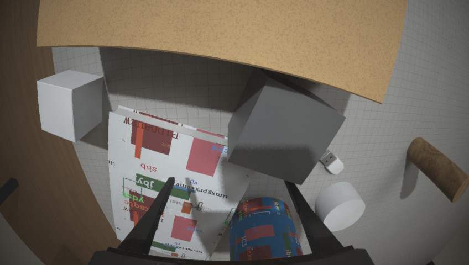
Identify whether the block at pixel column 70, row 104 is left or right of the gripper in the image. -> left
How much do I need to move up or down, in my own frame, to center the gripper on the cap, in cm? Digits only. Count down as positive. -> +5.0
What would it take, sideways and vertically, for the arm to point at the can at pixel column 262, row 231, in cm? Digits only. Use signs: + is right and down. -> +2.7, +5.4
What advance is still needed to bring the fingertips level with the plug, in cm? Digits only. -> 3.7
